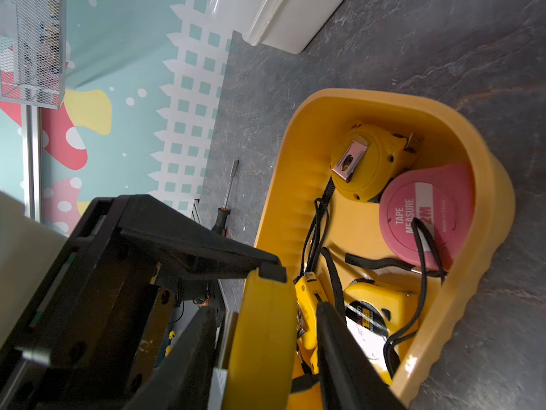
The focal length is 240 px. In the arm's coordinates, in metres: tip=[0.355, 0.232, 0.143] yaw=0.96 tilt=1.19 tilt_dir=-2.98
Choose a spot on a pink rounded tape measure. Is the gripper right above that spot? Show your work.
Pink rounded tape measure: pixel (432, 194)
Where the gripper would land: (427, 300)
Offset right in the image ≈ 0.014 m
Offset up in the image ≈ 0.059 m
Image right, in the arm's axes = (cos(yaw), sin(yaw)) = (cos(0.96), sin(0.96)) = (0.574, 0.819)
Image up, in the arm's axes = (-sin(yaw), cos(yaw)) = (-0.819, 0.574)
Move = offset right * image right + offset up * image up = 0.014 * (0.574, 0.819) + 0.059 * (-0.819, 0.574) = (-0.040, 0.045) m
Target = tip + move = (0.355, 0.232) + (-0.040, 0.045) = (0.315, 0.277) m
Length of the move = sqrt((-0.040)^2 + 0.045^2) = 0.060 m
Lined up (within 0.02 m)? 0.060 >= 0.02, so no
